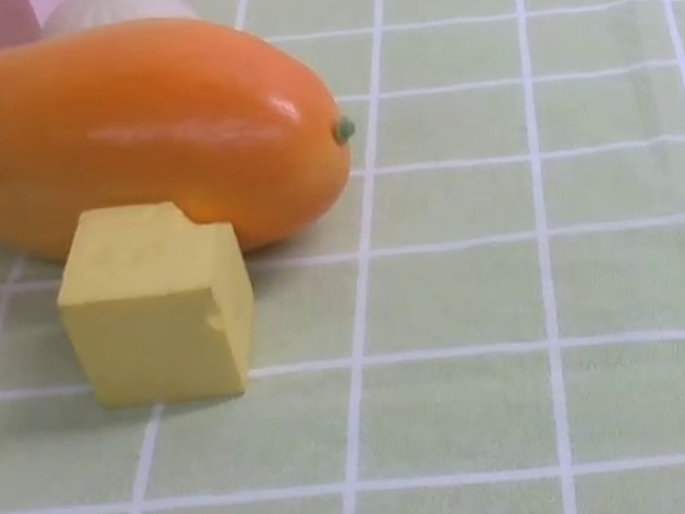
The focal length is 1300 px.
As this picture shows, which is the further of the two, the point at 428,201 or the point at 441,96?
the point at 441,96

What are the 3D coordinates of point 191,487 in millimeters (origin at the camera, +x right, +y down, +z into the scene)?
(-33, 51, 293)

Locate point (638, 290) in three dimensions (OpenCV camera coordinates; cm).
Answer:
(7.3, 0.8, 31.5)

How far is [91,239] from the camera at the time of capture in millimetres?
312

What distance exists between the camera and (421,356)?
0.311 metres

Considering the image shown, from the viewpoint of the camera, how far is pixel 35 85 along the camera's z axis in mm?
335

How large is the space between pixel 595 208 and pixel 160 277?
118 millimetres

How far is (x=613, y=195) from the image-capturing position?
344mm

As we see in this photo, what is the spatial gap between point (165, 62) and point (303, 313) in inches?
2.75

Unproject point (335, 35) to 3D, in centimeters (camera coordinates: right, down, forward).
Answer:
(-0.2, -7.3, 43.2)

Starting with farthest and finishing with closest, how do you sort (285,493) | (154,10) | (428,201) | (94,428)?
(154,10)
(428,201)
(94,428)
(285,493)

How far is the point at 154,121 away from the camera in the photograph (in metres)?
0.320

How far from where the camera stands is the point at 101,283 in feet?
0.980

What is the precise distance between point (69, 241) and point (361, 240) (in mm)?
74

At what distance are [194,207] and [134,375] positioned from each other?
44mm

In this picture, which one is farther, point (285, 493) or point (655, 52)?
point (655, 52)

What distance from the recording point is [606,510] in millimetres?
267

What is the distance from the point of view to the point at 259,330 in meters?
0.328

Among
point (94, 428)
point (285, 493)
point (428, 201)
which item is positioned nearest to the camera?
point (285, 493)

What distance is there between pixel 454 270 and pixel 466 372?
37 millimetres

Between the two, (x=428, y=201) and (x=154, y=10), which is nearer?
(x=428, y=201)

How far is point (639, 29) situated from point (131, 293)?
19.5cm

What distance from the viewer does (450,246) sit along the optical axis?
34.0cm
